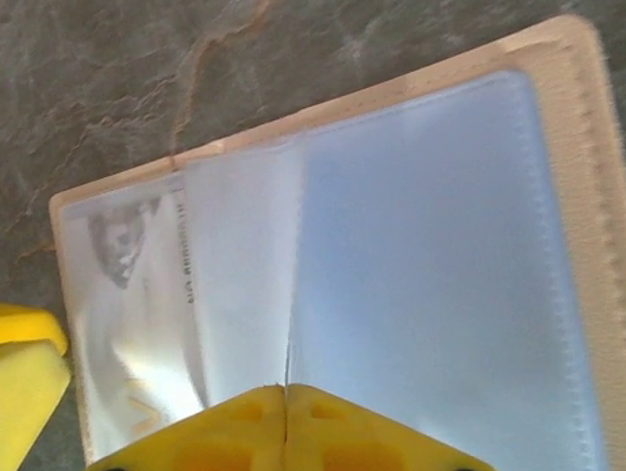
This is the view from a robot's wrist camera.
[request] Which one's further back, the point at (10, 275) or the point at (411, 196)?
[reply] point at (10, 275)
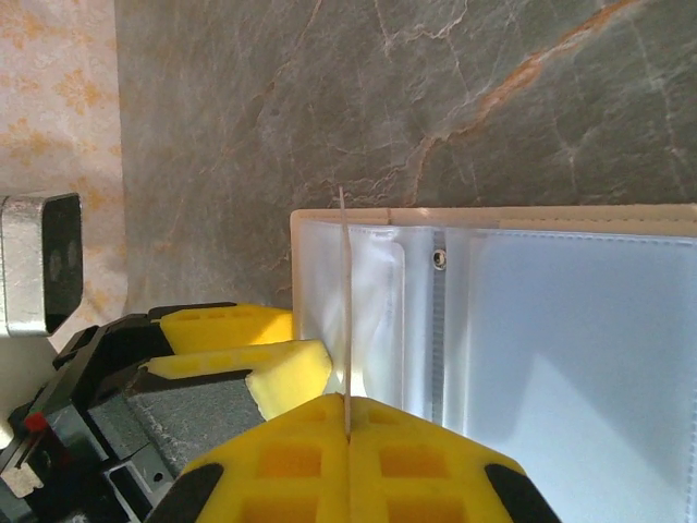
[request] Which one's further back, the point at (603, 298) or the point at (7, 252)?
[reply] point at (7, 252)
